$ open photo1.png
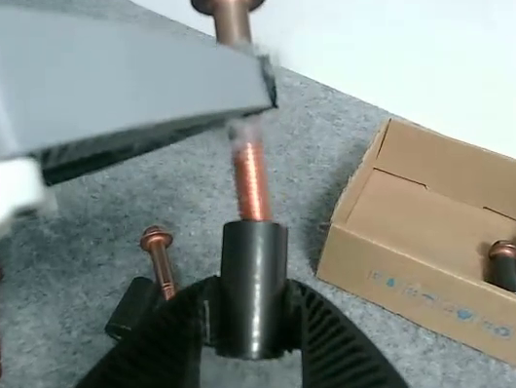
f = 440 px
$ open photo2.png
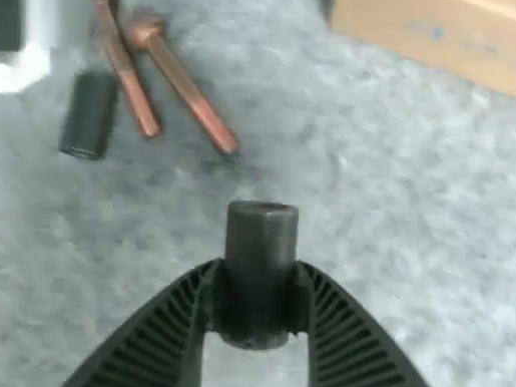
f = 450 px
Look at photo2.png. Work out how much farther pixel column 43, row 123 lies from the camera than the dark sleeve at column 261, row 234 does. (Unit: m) approximately 0.090 m
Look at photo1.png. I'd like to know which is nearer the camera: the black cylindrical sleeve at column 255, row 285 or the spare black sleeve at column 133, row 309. the black cylindrical sleeve
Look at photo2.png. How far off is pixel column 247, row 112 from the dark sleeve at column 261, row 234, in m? approximately 0.101 m
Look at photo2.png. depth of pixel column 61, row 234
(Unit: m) approximately 0.197 m
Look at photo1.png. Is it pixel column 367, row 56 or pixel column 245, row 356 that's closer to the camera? pixel column 245, row 356
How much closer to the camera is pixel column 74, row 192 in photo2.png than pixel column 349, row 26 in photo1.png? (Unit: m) 0.271 m
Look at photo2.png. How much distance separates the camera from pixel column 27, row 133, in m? approximately 0.206 m
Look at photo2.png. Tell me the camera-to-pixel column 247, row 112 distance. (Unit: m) approximately 0.205 m
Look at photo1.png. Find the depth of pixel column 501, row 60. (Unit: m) approximately 0.401 m
